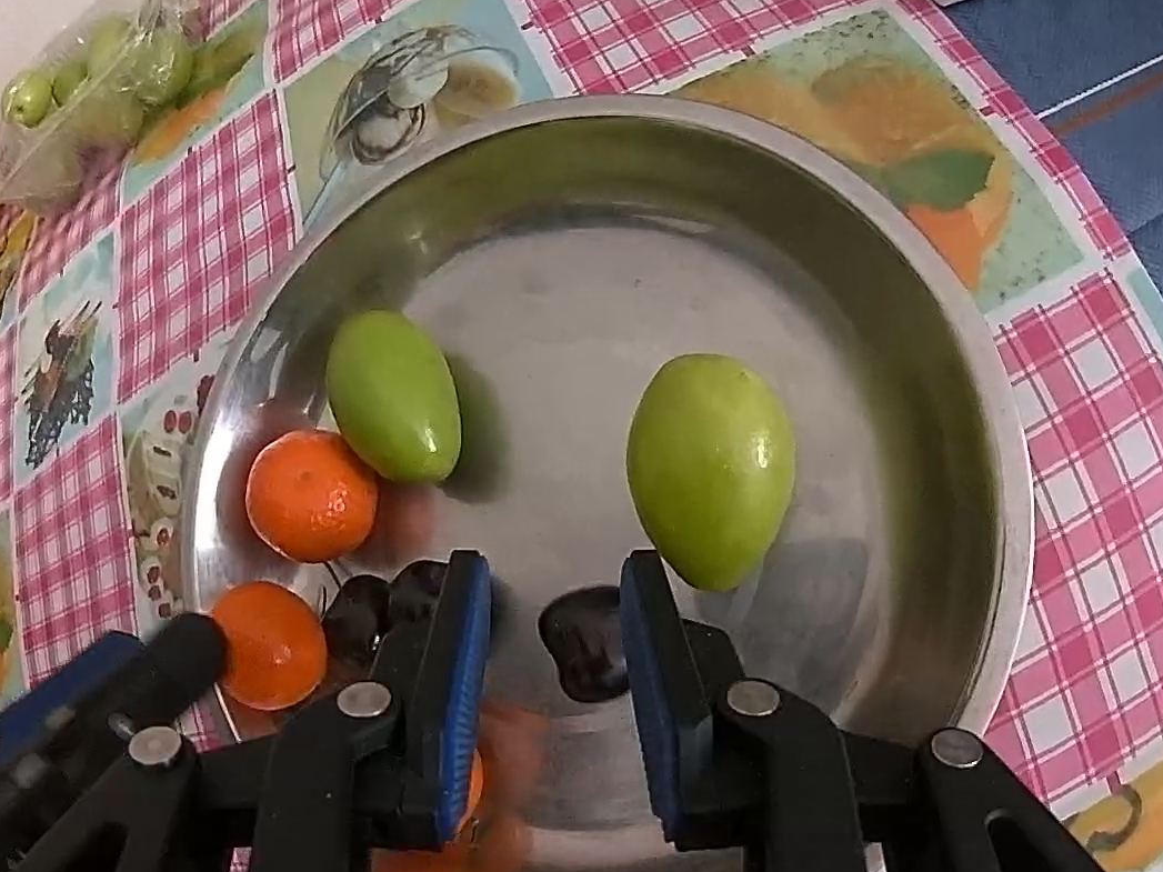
The side of the image the green mango @ (x=392, y=392) must move toward to reach the dark plum @ (x=583, y=633) is the right.
Considering only the image's vertical axis, the way the green mango @ (x=392, y=392) lies from the dark plum @ (x=583, y=633) is up.
For the metal bowl @ (x=571, y=247) to get to the green mango @ (x=392, y=392), it must be dragged across the image to the left.
Looking at the image, the metal bowl @ (x=571, y=247) is positioned relative to the dark plum @ (x=583, y=633) in this vertical direction: up.
